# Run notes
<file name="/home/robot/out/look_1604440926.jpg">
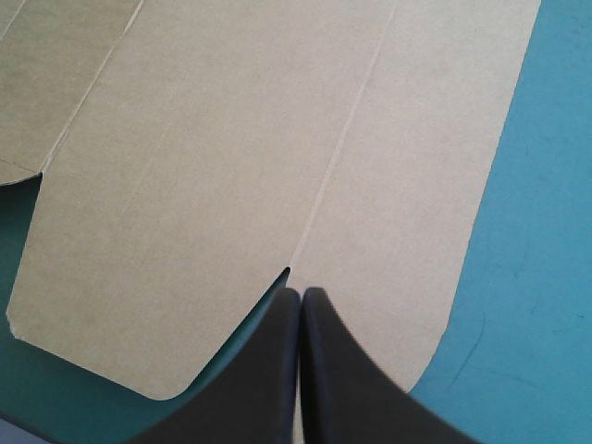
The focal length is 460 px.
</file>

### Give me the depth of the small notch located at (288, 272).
29.0 centimetres

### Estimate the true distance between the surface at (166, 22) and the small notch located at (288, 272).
20.9 centimetres

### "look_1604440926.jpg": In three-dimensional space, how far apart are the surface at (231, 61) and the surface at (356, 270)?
17.5 centimetres

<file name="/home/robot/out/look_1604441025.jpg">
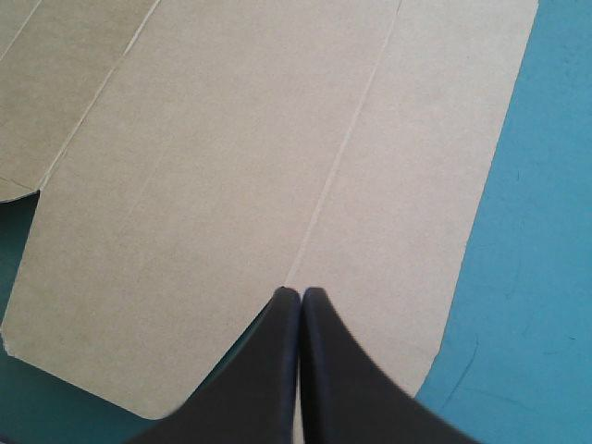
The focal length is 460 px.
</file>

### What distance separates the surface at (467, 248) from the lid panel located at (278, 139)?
14.7 centimetres

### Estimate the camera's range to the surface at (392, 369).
27.3 centimetres

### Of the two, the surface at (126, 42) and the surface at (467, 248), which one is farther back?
the surface at (126, 42)

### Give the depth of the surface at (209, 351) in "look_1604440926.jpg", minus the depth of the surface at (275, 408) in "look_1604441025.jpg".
20.6 centimetres

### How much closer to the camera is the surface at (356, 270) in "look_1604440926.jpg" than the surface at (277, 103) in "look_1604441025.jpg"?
4.7 centimetres

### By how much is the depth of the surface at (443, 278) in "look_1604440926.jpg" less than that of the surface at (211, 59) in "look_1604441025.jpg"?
6.3 centimetres

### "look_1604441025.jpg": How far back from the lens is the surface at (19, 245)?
30.6 centimetres

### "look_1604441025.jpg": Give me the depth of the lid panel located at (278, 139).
32.5 centimetres

